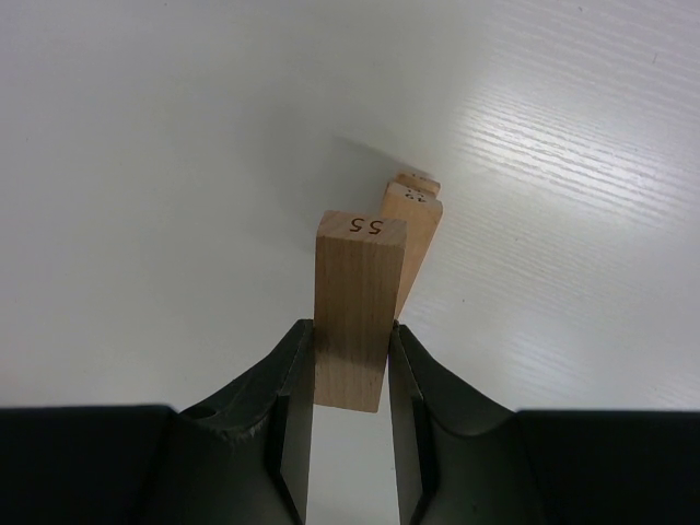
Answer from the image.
Q: In the actual world, pixel (16, 269) is how far from pixel (105, 264) in centimetres? Tell me briefly.
A: About 8.1 cm, straight-line.
Q: Less than 40 cm from the camera: is that where pixel (470, 306) is? True or false?
A: True
Q: How far apart, point to point, are pixel (356, 251) and pixel (470, 306) in centimetres? Answer in a sentence.
A: My estimate is 18.2 cm.
Q: How far is pixel (382, 254) to pixel (389, 509) in centimetres? Answer in a sentence.
A: The distance is about 31.8 cm.
Q: Need depth of pixel (152, 391) from the camera. Use centimetres. Answer in a sentence.
A: It's 35.4 cm away.
Q: does pixel (16, 269) sit closer to the lens than pixel (356, 251) does
True or false?
A: False
